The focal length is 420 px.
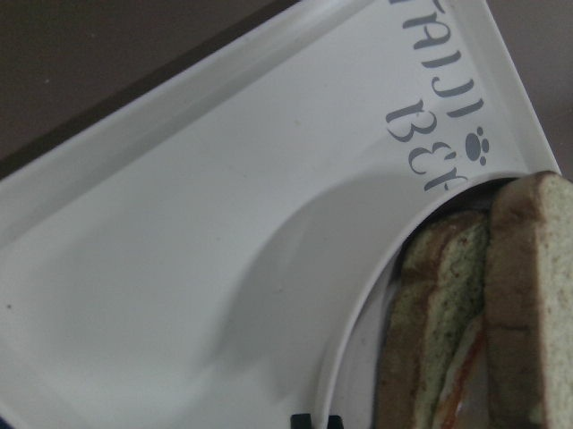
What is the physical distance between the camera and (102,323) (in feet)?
0.448

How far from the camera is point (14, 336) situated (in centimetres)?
12.4

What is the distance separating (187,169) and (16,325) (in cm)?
7.2

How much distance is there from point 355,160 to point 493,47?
111 mm

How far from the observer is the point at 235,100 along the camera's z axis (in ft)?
0.520

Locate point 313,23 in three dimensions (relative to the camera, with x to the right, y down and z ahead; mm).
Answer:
(11, -81, 175)

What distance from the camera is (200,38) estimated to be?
15.5 centimetres

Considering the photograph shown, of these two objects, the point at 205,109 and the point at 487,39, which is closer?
the point at 205,109

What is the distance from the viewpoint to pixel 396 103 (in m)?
0.196

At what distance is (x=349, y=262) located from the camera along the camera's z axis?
0.183m

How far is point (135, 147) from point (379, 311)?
11.6 centimetres

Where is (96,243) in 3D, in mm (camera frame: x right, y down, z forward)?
(-62, 9, 136)

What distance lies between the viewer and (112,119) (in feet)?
0.452

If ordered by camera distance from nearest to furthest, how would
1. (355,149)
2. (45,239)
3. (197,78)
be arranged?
(45,239)
(197,78)
(355,149)

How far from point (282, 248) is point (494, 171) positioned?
136 mm

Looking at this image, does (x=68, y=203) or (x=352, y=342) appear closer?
(x=68, y=203)

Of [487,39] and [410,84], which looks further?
[487,39]

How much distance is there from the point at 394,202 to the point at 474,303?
0.057m

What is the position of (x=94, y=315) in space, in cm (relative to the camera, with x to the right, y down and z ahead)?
(-6.3, 3.2, 13.5)

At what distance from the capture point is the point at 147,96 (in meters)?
0.144

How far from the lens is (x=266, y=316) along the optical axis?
0.164 meters

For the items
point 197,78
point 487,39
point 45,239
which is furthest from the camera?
point 487,39

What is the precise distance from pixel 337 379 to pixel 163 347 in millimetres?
70
